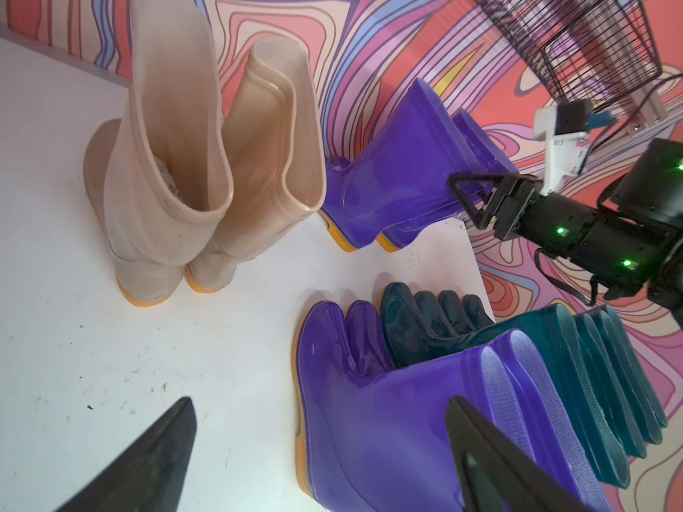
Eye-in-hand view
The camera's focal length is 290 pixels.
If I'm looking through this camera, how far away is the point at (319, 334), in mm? Around 421 mm
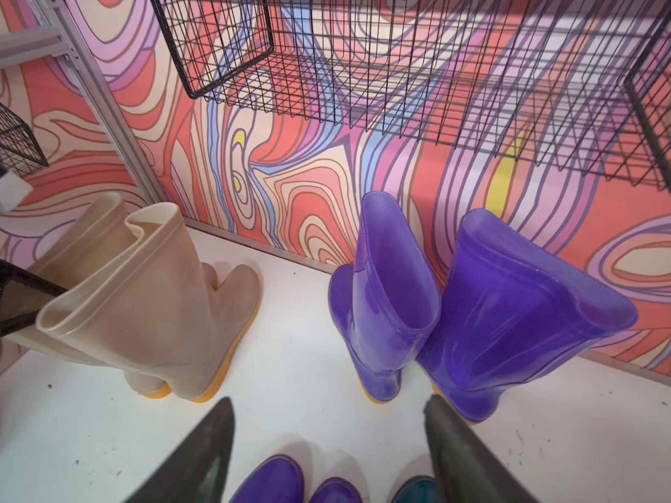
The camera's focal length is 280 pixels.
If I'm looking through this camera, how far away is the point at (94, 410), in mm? Around 436 mm
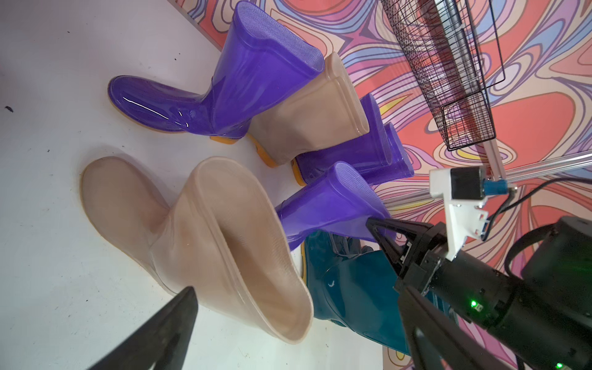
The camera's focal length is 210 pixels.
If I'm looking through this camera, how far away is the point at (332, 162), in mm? Around 530 mm
